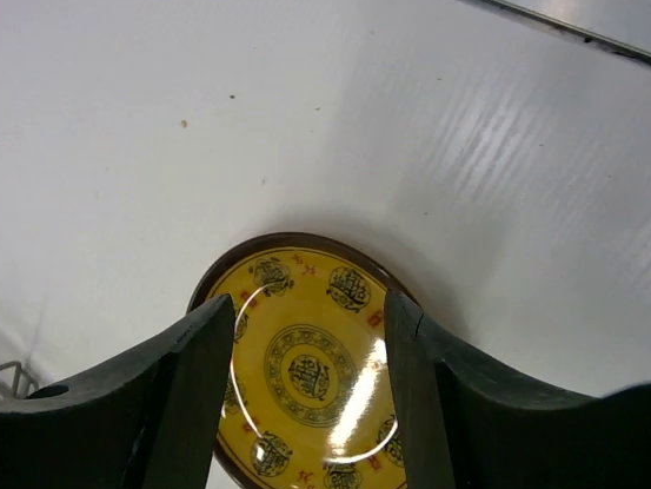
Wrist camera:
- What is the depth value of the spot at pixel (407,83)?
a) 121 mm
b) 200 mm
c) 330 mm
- b
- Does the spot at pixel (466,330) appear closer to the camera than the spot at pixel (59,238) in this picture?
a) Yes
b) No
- a
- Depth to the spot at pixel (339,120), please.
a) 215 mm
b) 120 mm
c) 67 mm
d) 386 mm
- a
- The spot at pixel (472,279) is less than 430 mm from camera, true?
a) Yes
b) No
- a
